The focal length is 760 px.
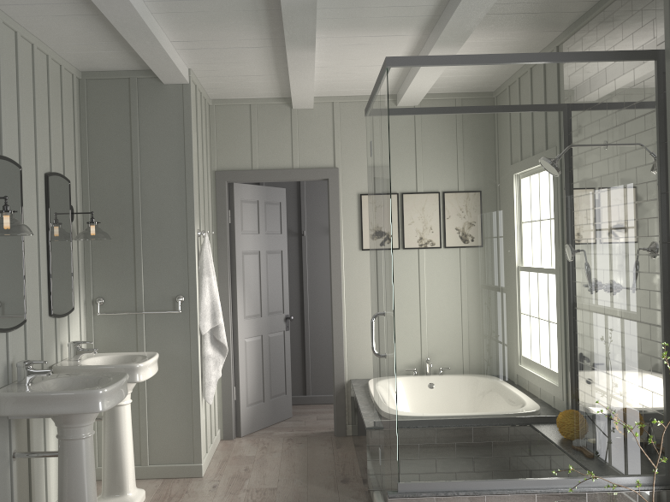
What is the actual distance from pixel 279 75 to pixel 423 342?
2.78 m

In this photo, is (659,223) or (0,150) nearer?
(659,223)

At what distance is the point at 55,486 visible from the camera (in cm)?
439

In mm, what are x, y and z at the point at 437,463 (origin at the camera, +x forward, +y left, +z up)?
(3321, -448, -933)

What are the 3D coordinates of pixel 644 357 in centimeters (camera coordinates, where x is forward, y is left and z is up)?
(335, -136, -47)

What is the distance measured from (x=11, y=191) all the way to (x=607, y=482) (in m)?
3.17

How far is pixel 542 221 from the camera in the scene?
3337 mm

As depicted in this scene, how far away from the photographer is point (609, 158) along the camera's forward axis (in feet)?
11.0

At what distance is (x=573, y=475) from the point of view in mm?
3342

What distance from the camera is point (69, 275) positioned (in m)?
4.72

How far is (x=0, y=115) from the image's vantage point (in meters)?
3.74

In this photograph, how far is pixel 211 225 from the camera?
20.0 ft

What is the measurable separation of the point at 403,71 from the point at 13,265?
2180 millimetres

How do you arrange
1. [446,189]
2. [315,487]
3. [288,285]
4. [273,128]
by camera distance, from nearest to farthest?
1. [446,189]
2. [315,487]
3. [273,128]
4. [288,285]

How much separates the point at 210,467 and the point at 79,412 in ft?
6.65

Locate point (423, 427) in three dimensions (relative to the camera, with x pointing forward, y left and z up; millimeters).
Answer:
(3319, -388, -772)

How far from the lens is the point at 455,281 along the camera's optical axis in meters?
3.32

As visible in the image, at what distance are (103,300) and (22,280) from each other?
1.18 meters

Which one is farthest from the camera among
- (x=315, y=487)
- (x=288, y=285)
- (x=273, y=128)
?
(x=288, y=285)

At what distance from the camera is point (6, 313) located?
3.71 m

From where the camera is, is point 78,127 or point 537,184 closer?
point 537,184

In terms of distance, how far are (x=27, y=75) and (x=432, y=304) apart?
2579 mm

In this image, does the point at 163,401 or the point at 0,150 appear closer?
the point at 0,150
